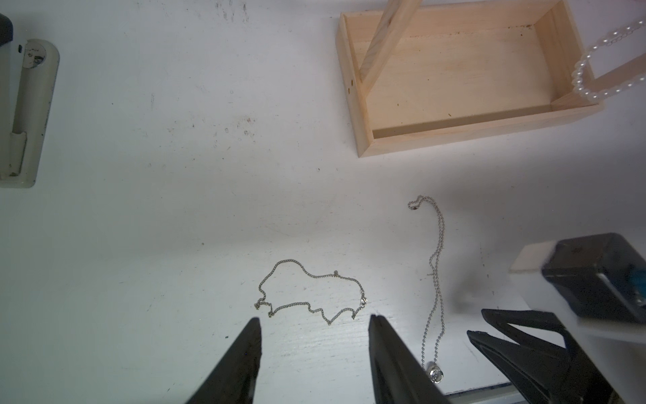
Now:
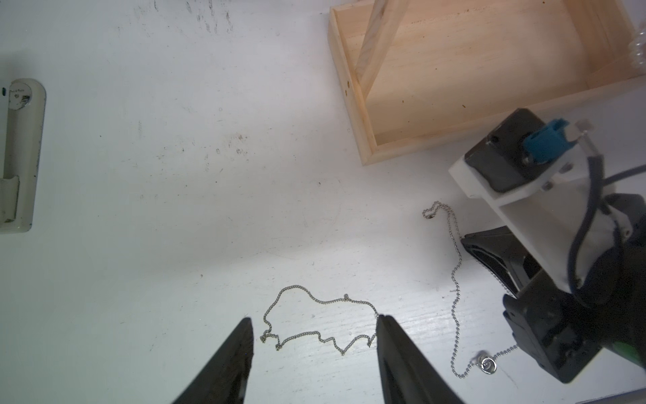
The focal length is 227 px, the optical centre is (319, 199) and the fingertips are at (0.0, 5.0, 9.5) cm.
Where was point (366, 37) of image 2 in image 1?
[373, 42]
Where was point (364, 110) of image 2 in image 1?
[365, 106]
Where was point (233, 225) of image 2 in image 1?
[236, 200]
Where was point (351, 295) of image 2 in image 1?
[340, 271]
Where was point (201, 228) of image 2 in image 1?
[205, 200]
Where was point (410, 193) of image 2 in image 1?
[398, 186]
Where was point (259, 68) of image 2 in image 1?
[271, 59]
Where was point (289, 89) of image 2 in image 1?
[297, 81]
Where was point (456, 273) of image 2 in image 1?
[433, 259]
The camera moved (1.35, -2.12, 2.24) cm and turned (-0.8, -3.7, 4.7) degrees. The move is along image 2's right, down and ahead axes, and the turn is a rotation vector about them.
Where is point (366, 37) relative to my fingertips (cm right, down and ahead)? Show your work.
Same point in image 1: (373, 42)
Lens distortion: small
Corrected for the turn = (373, 42) rotated by (0.8, 3.7, -4.7) degrees = (376, 30)
Parallax in x = 376 - 366 = 10 px
Pixels from centre = 376 - 319 = 57 px
Depth = (focal length × move right - pixels from centre × move ahead) / parallax = (227 × 1.35 - 57 × 2.24) / 10 = (306.45 - 127.68) / 10 = 178.77 / 10 = 17.9 cm
Right of the camera ≈ 3.8 cm
Down from the camera ≈ -12.0 cm
Offset = (right, down, depth) - fingertips = (3.8, -12.0, 17.9) - (0.0, 5.0, 9.5) = (3.8, -17.0, 8.4) cm
Would the fingertips close on that exact spot? no
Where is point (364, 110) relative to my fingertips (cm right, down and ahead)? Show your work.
Same point in image 1: (365, 106)
Lens distortion: small, but non-square pixels can throw off triangulation
Depth by eye ≈ 21.4 cm
Right of the camera ≈ 4.3 cm
Down from the camera ≈ -7.9 cm
Offset = (right, down, depth) - fingertips = (4.3, -7.9, 21.4) - (0.0, 5.0, 9.5) = (4.3, -12.9, 11.9) cm
Would the fingertips close on that exact spot? no
